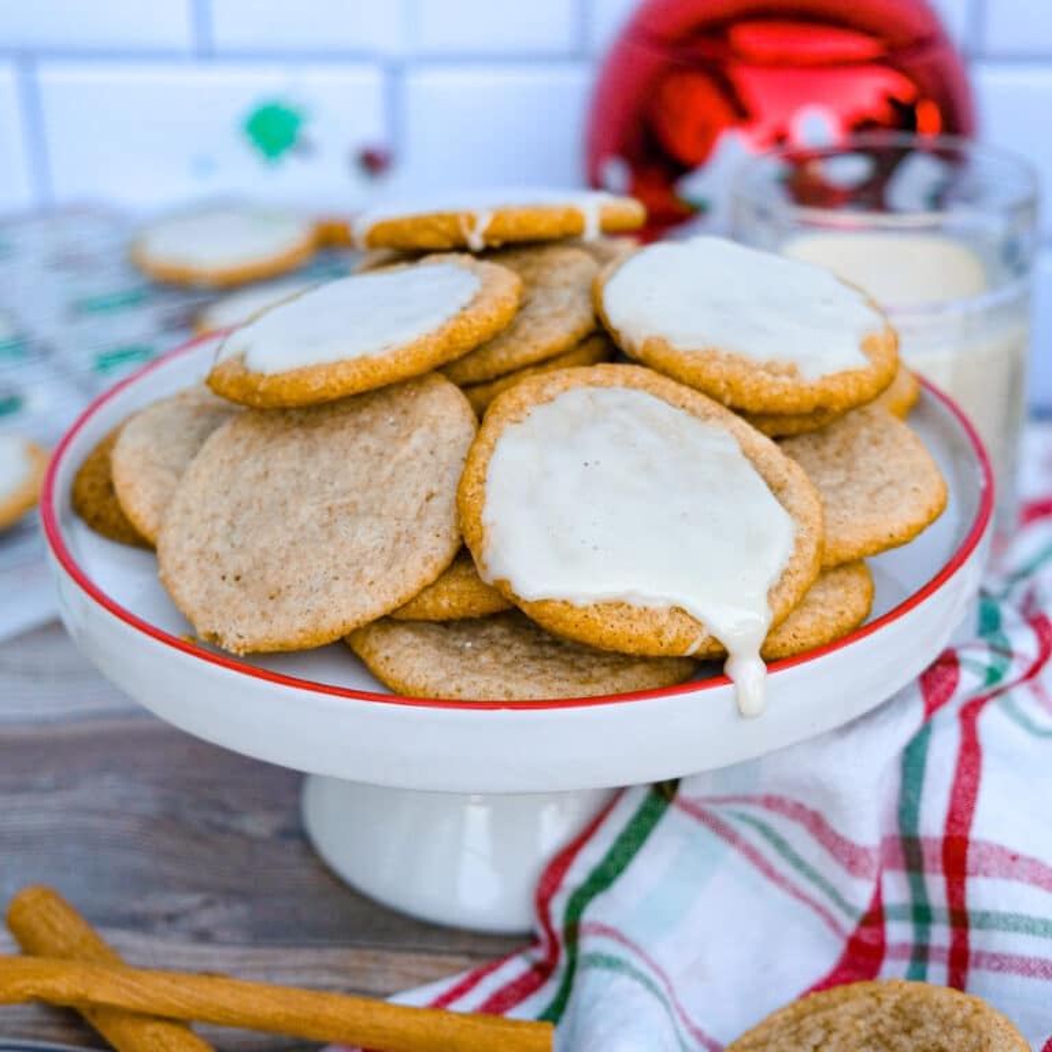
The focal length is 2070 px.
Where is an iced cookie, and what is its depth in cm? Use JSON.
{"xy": [639, 518], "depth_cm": 39.8}
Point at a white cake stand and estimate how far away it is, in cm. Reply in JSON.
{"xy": [481, 762], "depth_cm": 38.9}
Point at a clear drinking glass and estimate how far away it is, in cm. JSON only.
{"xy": [918, 259], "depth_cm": 60.2}
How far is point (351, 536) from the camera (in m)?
0.41
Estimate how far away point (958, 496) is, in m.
0.47
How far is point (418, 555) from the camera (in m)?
0.40
